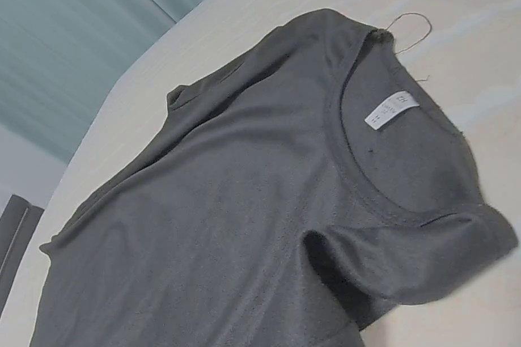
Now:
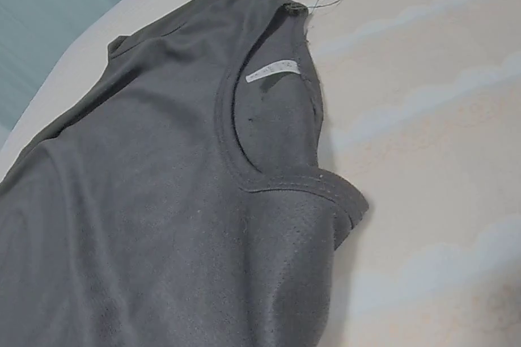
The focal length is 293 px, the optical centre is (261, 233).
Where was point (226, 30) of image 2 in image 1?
[309, 84]
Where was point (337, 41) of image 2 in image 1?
[457, 114]
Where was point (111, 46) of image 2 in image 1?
[172, 96]
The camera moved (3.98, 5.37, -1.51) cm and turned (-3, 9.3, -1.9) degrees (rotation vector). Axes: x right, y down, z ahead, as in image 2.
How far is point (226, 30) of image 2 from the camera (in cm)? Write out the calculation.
Same point in image 1: (309, 84)
Lens distortion: too large to triangulate
Depth by eye ≈ 23.9 cm
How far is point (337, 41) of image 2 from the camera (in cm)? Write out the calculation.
Same point in image 1: (457, 114)
Lens distortion: too large to triangulate
Depth by eye ≈ 16.8 cm
